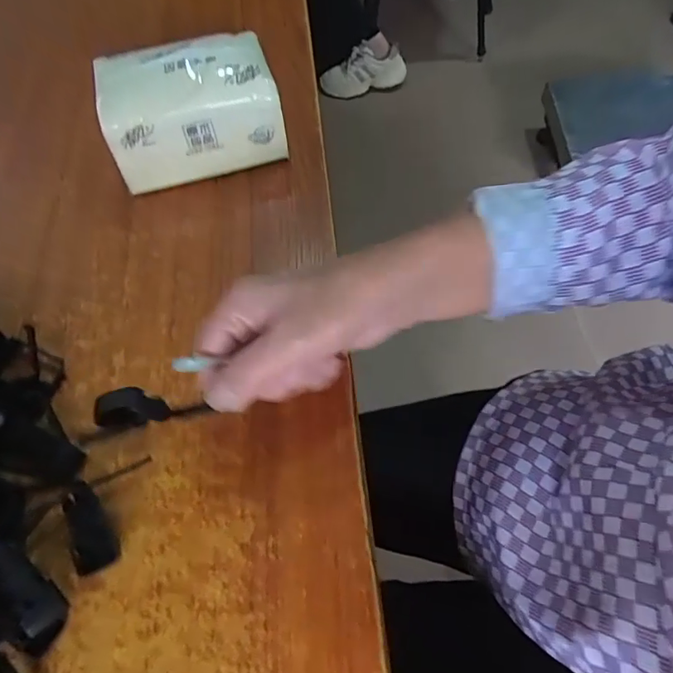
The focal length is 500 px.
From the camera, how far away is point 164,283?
1.219 feet

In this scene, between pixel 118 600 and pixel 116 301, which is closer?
pixel 118 600

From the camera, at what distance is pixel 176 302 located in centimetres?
36.5

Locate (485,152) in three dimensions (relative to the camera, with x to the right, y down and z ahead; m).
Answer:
(0.475, -0.589, 1.605)

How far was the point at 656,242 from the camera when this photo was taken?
291 millimetres

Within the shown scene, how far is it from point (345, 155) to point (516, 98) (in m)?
0.535

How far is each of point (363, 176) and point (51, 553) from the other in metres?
1.448

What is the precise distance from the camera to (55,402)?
32.4 cm

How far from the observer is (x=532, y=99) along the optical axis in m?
1.509

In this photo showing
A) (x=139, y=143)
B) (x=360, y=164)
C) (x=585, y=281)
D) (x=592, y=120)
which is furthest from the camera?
(x=360, y=164)

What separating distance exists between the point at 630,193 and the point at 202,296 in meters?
0.282

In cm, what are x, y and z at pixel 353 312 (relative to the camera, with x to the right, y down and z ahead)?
(0.9, -1.3, 25.8)

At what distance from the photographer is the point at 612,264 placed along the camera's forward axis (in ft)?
0.973

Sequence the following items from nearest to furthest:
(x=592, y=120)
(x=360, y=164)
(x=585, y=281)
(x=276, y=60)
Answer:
(x=585, y=281), (x=276, y=60), (x=592, y=120), (x=360, y=164)

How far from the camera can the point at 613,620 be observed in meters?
0.273

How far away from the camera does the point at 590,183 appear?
11.55 inches

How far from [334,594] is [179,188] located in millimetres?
326

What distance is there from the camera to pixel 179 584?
27.0 cm

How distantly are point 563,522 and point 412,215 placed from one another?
4.699ft

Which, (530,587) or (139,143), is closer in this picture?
(530,587)

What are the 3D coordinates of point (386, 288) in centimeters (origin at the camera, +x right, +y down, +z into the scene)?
(2.6, -2.5, 26.2)

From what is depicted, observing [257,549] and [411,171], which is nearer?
[257,549]

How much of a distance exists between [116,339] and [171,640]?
0.622 ft
